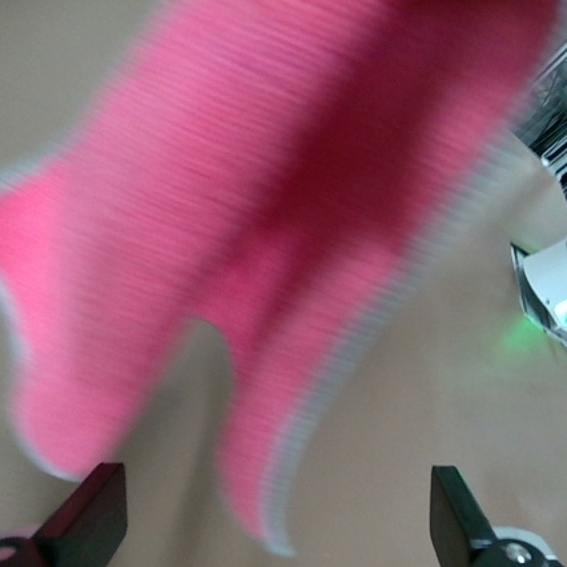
the pink towel @ <260, 179> offset left or right: left by 4 mm
